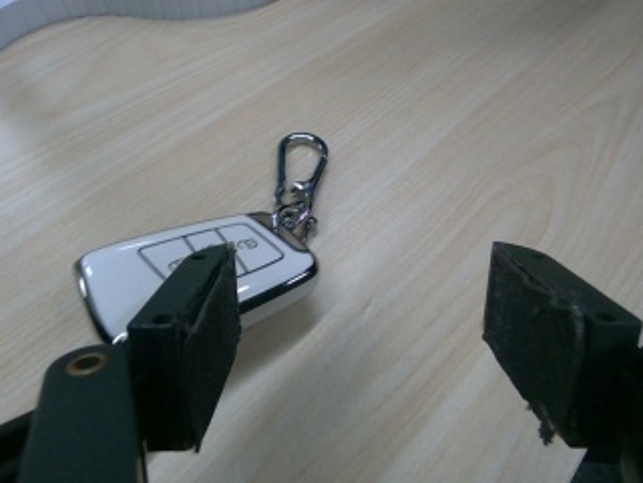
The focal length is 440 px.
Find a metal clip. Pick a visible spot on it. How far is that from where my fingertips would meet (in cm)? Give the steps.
Where the fingertips would meet: pixel (366, 270), depth: about 11.4 cm
Metal clip: pixel (296, 200), depth: about 17.9 cm
Ahead = object depth - fingertip depth = 17.9 - 11.4 = 6.5 cm
Right of the fingertips: about -2.3 cm
Down from the fingertips: about -2.4 cm
Distance = sqrt(ahead^2 + right^2 + down^2) = sqrt(6.5^2 + (-2.3)^2 + (-2.4)^2) = 7.3 cm
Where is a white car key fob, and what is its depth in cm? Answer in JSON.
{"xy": [123, 270], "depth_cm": 12.3}
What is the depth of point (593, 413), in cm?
7.0
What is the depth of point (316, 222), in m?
0.172
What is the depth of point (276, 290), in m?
0.129
